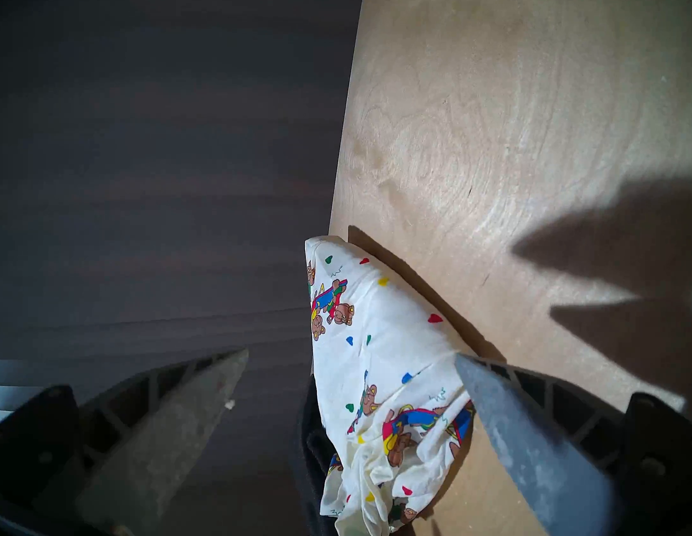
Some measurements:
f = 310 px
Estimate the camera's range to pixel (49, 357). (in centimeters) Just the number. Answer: 99.7
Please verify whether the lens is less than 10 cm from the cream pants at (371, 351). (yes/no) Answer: no
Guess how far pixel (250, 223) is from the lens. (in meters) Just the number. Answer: 0.951
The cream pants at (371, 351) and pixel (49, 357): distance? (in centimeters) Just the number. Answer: 142.5
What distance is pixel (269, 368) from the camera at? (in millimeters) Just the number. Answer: 1375
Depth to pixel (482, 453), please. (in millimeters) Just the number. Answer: 175
